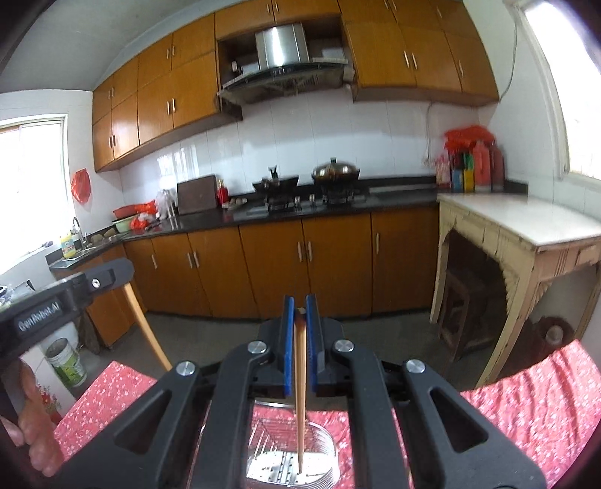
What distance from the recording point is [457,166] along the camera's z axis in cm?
134.2

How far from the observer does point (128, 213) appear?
67.61 inches

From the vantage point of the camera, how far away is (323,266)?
130.3 centimetres

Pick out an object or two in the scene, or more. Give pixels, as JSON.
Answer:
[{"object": "tin", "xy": [66, 361]}]

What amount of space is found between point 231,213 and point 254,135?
0.66m

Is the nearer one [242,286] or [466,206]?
[466,206]

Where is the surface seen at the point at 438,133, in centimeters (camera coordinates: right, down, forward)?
(108.3, -87.0, 140.2)

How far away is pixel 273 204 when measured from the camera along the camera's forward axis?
1.45m

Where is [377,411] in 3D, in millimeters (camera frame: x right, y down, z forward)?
(21, 45, 48)

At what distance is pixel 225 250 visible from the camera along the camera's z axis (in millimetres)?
1355

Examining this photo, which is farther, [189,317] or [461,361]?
[189,317]

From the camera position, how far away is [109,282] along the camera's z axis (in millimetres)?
108

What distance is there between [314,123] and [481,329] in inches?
69.44

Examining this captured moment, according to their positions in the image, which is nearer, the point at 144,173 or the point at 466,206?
the point at 466,206

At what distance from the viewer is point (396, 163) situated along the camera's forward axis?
1543 mm

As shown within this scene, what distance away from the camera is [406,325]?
4.125 feet

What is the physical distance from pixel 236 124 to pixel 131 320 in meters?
1.83

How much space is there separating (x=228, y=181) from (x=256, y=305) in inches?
39.87
